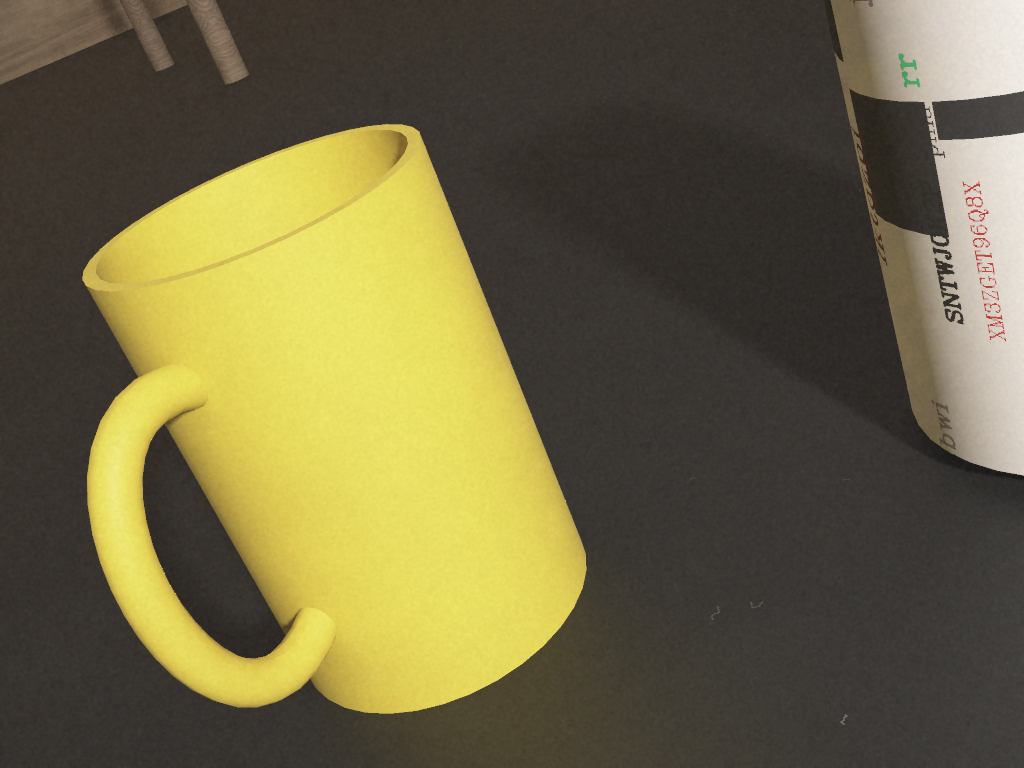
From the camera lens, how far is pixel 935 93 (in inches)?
8.49

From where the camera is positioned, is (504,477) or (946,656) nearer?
(946,656)

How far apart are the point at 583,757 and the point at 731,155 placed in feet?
1.096

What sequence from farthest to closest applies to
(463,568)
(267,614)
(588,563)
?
(267,614)
(588,563)
(463,568)

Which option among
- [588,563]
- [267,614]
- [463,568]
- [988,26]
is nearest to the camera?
[988,26]

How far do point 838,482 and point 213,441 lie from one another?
15.0cm

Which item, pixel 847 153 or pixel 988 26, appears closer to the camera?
pixel 988 26

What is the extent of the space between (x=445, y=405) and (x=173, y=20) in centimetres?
213.3

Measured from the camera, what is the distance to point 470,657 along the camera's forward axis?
0.258 meters

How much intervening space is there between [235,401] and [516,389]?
6.8cm

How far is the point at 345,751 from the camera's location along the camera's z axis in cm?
26.0

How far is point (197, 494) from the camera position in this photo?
39.8 centimetres

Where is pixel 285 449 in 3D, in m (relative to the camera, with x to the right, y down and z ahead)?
(-0.045, 0.013, 0.230)

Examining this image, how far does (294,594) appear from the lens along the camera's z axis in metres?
0.254

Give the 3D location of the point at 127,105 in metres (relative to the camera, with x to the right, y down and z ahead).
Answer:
(-0.450, -0.326, 1.341)

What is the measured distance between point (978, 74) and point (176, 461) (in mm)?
315

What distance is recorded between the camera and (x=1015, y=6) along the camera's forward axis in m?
0.199

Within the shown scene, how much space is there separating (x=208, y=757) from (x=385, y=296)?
127 millimetres

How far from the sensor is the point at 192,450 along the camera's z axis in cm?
24.2

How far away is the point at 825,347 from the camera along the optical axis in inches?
13.33

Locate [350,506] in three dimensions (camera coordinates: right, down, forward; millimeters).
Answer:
(-33, 25, 237)

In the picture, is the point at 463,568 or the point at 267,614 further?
the point at 267,614

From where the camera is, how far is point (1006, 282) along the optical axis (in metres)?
0.228
